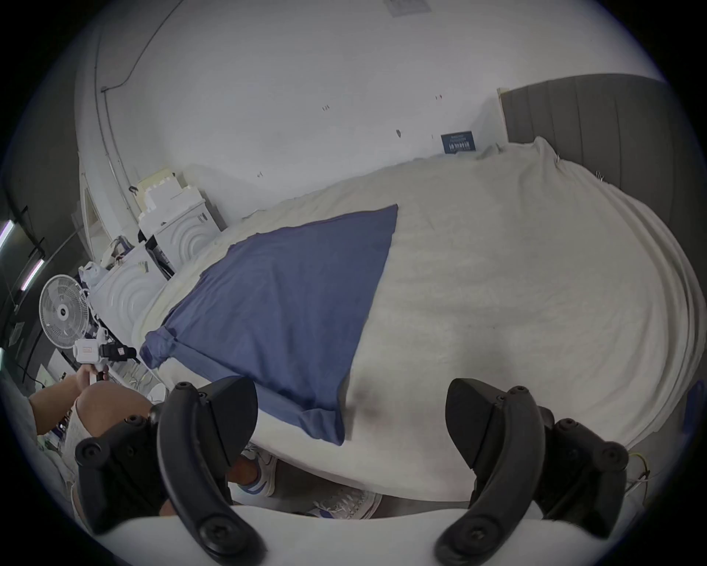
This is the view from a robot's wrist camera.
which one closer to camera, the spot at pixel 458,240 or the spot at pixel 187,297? the spot at pixel 458,240
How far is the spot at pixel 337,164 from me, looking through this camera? 112.3 cm
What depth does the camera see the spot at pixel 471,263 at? 24.7 cm
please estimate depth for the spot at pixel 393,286 27.2 cm
